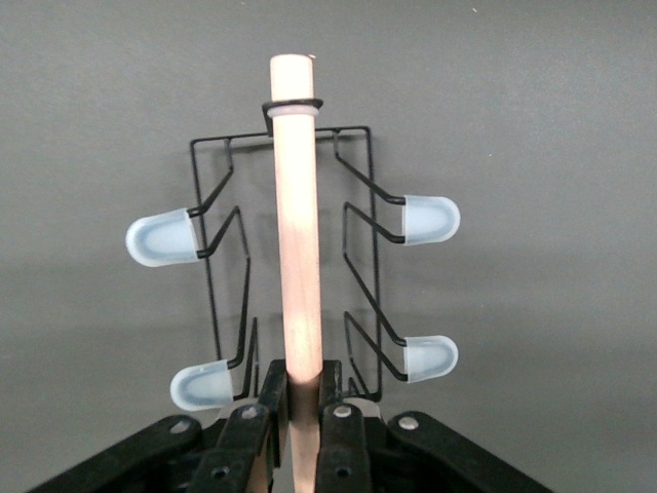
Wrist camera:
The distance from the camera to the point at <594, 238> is 35.3 cm.
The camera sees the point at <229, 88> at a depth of 30.6 cm.
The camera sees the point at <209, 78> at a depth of 30.4 cm.
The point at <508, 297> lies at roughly 35.7 cm from the camera.
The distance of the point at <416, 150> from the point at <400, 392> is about 21.8 cm.
